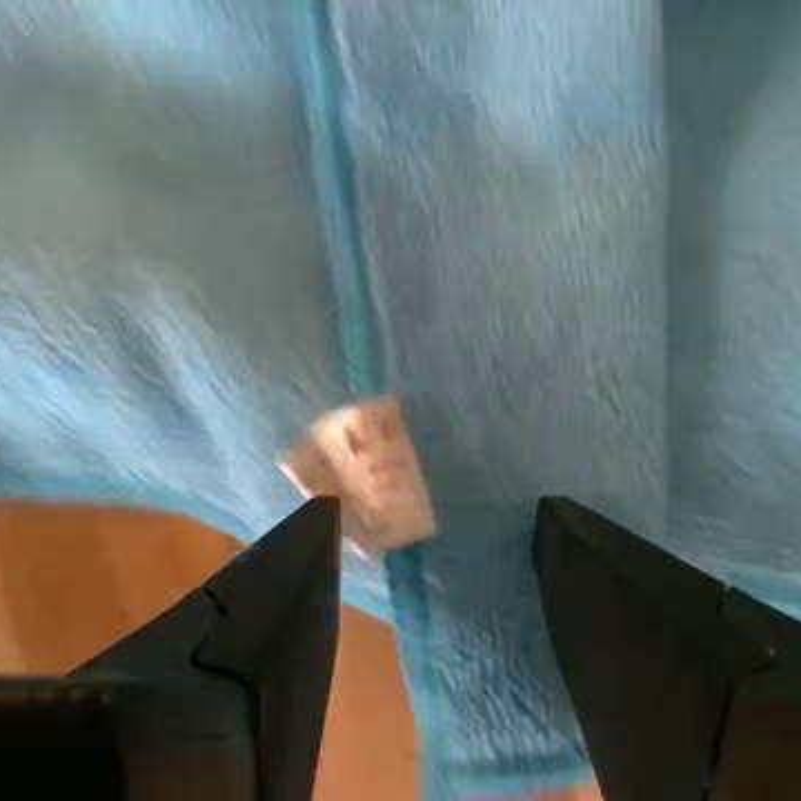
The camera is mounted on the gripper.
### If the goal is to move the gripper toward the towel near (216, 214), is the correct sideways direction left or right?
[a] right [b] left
b

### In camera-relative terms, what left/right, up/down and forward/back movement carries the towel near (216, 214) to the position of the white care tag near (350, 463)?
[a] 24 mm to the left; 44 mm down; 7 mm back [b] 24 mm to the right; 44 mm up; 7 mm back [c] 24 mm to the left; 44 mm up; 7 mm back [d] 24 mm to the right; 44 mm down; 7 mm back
d

